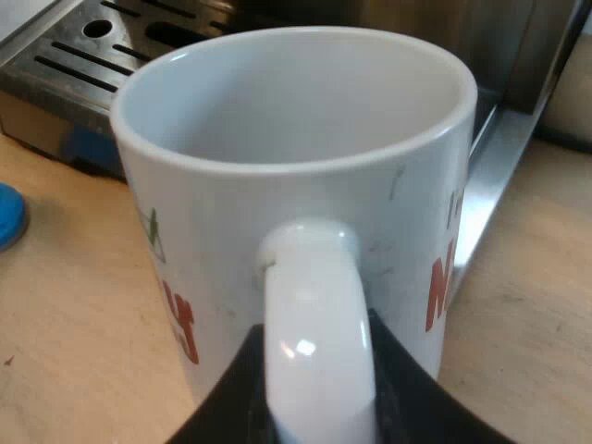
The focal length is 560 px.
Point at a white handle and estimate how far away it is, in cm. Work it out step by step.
Position in the image: (319, 364)
Edges: (264, 335), (368, 329)
Size in the image = sqrt((368 - 264)^2 + (335 - 329)^2) = 104 px
Actual size ≈ 1.6 cm
Distance = focal length * actual size / size in the image = 560 * 1.6 / 104 = 8.6 cm
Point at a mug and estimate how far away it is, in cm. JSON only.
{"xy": [280, 207], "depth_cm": 10.4}
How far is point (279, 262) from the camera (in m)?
0.10
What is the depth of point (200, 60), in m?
0.15
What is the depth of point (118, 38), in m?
0.36
